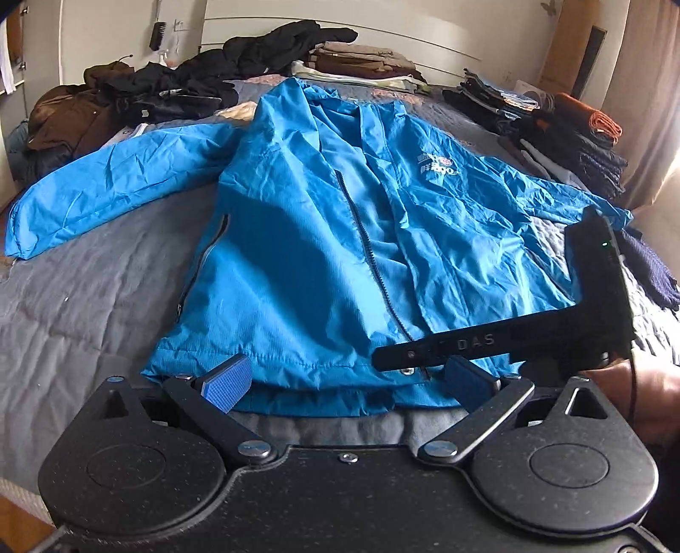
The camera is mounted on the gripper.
By my estimate, the surface at x=394, y=394 is 0.26 metres from the camera.
From the lens, the surface at x=475, y=197 is about 0.57 metres away.
From the viewpoint of this photo, the surface at x=542, y=70 is 1.61 metres away.
From the surface at x=394, y=394 to the surface at x=475, y=197 it is 0.46 metres.
Of the surface at x=366, y=82 and the surface at x=93, y=413, nearest the camera position is the surface at x=93, y=413.
The depth at the surface at x=318, y=34 is 1.13 metres.
Relative to the camera, the surface at x=483, y=131 sits at a depth of 1.13 metres.
